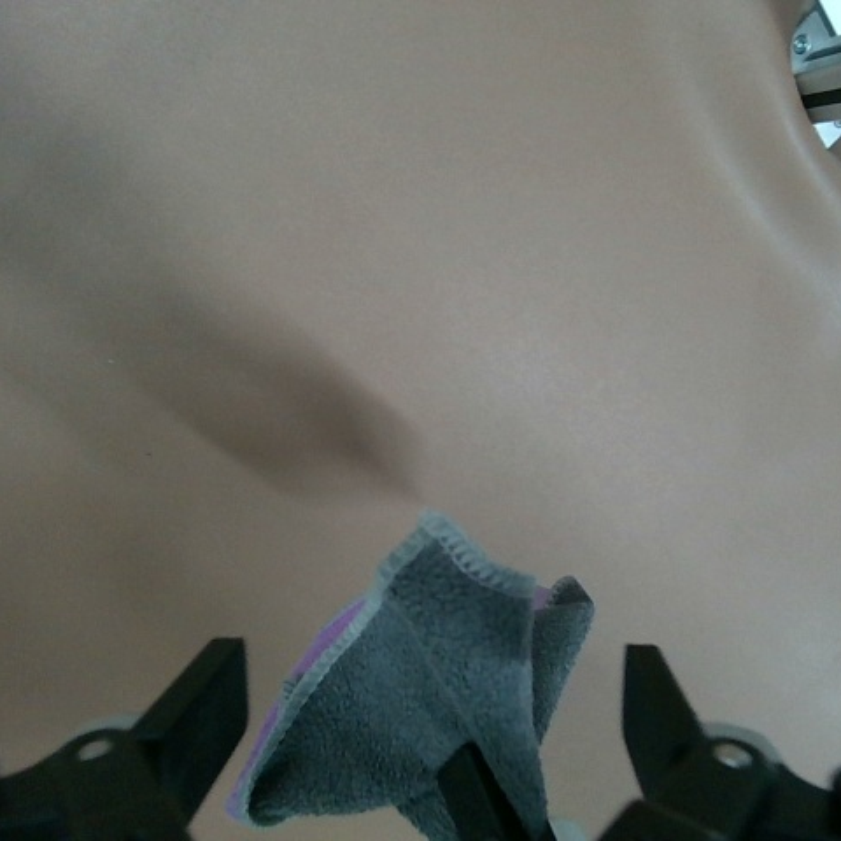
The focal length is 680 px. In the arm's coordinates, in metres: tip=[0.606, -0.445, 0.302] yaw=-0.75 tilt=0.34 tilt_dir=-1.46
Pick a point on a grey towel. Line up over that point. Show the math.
Grey towel: at (456, 652)
Where the gripper would land: (435, 684)
Offset right in the image ≈ 0.003 m
Offset up in the image ≈ 0.015 m
Image right, in the arm's axes = (cos(yaw), sin(yaw)) = (cos(-0.75), sin(-0.75)) = (0.732, -0.682)
Image up, in the arm's axes = (-sin(yaw), cos(yaw)) = (0.682, 0.732)
Move = offset right * image right + offset up * image up = 0.003 * (0.732, -0.682) + 0.015 * (0.682, 0.732) = (0.012, 0.009) m
New position = tip + move = (0.606, -0.445) + (0.012, 0.009) = (0.618, -0.436) m
Length of the move = sqrt(0.012^2 + 0.009^2) = 0.015 m
Lined up to begin with (within 0.02 m)? 0.015 < 0.02, so yes
